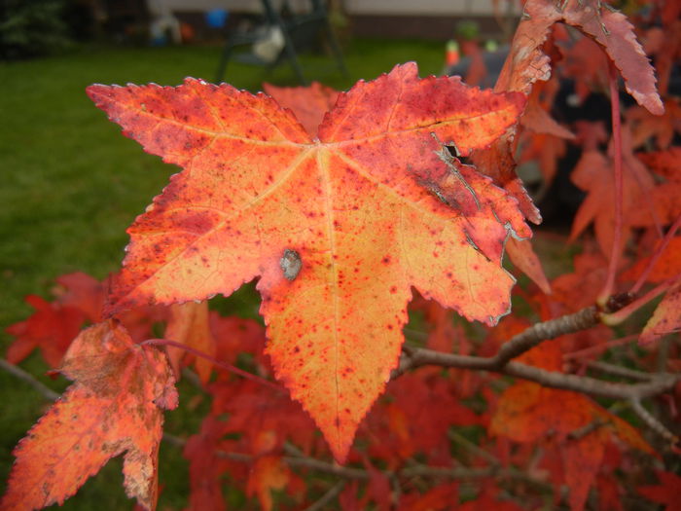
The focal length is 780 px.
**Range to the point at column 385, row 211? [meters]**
0.224 meters from the camera.

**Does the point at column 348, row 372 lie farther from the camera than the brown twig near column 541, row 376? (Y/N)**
N

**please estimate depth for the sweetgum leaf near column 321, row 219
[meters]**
I'd say 0.226 meters.

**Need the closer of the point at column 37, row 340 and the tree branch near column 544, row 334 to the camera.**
The tree branch near column 544, row 334 is in front.

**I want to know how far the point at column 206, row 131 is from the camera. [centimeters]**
22.1 centimeters.

